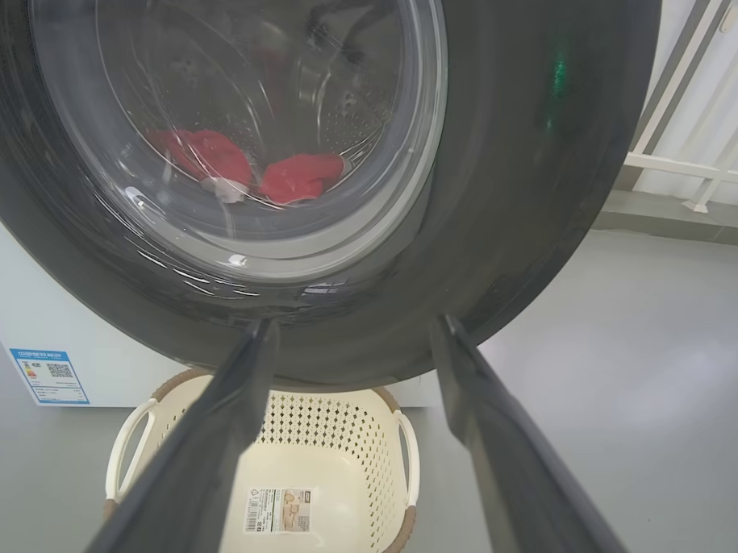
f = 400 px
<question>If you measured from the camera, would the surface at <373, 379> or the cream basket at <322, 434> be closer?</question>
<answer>surface at <373, 379></answer>
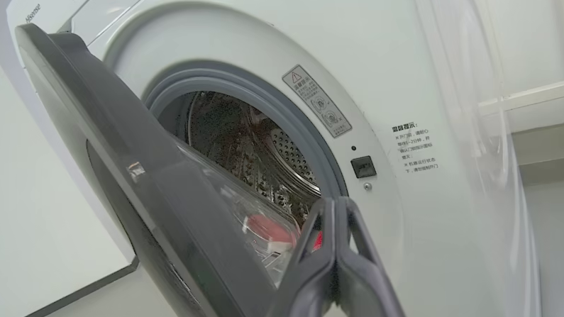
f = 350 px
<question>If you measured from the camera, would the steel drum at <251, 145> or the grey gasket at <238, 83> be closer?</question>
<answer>grey gasket</answer>
